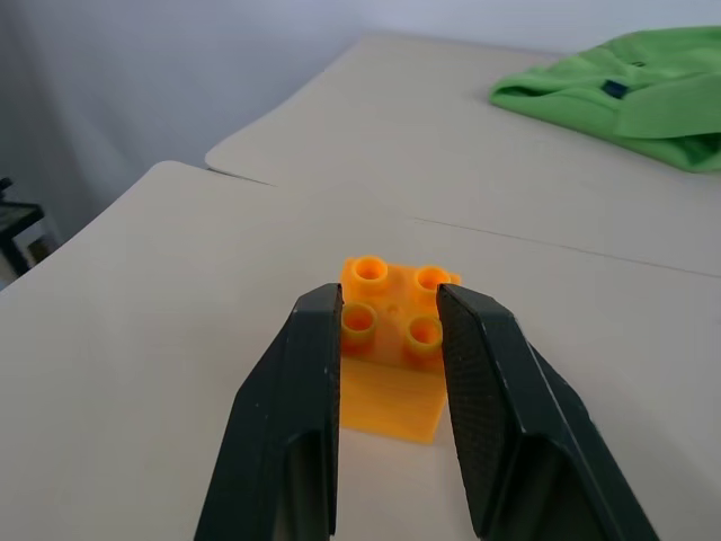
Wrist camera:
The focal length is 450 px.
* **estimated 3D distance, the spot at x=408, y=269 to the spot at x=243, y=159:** 17cm
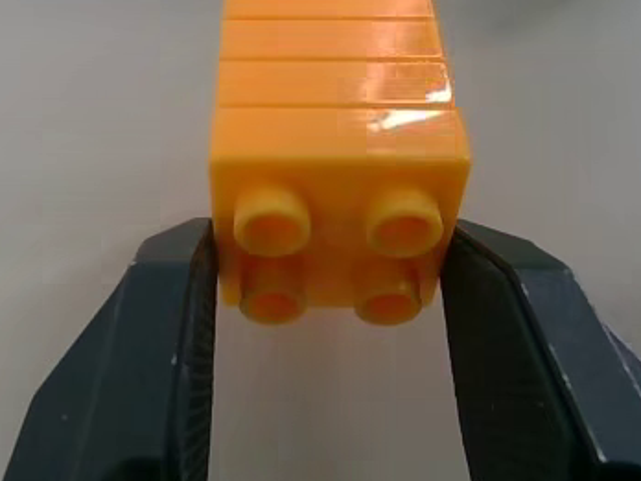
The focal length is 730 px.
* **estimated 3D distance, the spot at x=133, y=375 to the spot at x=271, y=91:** 5cm
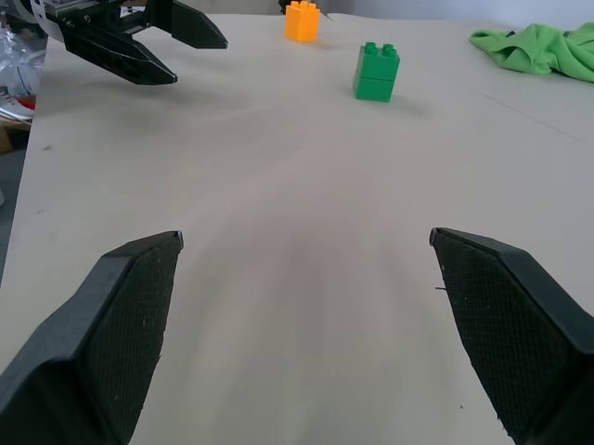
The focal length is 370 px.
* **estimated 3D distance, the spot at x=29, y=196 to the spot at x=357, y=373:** 18cm
